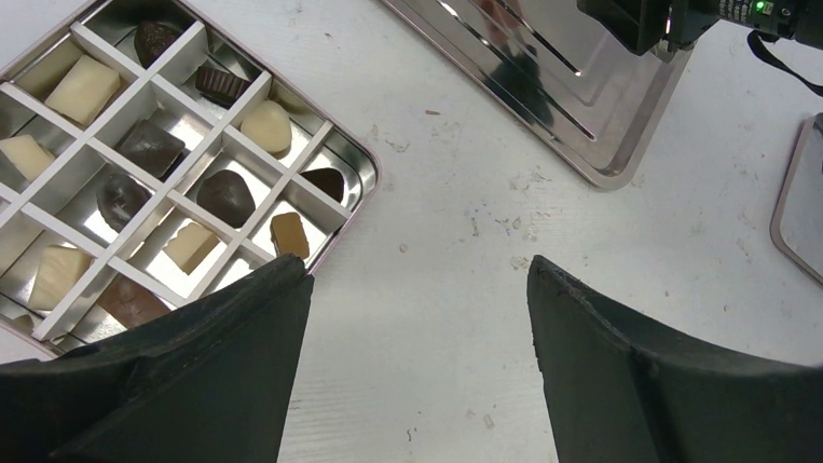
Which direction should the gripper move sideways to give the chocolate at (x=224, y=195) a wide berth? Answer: right
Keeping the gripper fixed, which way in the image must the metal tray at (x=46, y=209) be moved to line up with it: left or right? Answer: right
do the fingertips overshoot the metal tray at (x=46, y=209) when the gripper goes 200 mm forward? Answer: yes
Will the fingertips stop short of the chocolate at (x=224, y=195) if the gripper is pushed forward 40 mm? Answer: yes
